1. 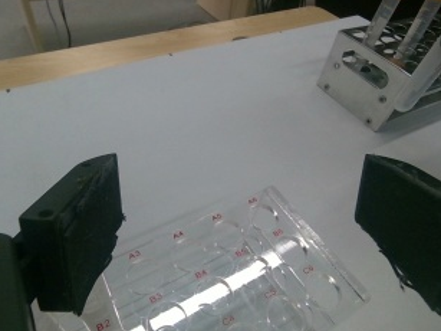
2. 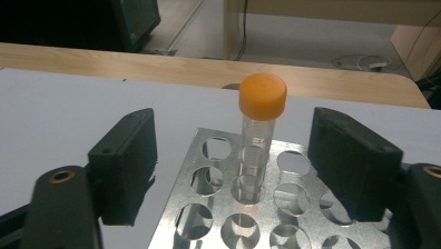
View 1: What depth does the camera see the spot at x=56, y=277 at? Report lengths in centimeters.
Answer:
6.5 cm
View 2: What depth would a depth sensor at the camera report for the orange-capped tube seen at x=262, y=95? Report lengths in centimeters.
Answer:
10.2 cm
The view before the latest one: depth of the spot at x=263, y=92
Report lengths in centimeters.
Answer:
38.7 cm
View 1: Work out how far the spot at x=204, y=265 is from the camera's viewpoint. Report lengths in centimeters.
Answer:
15.5 cm
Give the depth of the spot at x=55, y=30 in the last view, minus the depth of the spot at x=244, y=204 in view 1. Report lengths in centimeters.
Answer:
101.1 cm
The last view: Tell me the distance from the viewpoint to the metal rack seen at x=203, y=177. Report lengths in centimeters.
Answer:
14.0 cm
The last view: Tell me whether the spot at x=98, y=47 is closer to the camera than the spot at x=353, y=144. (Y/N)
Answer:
N
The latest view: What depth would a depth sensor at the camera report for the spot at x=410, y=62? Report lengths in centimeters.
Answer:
153.5 cm
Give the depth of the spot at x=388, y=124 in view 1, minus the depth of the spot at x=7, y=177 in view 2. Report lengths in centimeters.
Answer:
15.2 cm
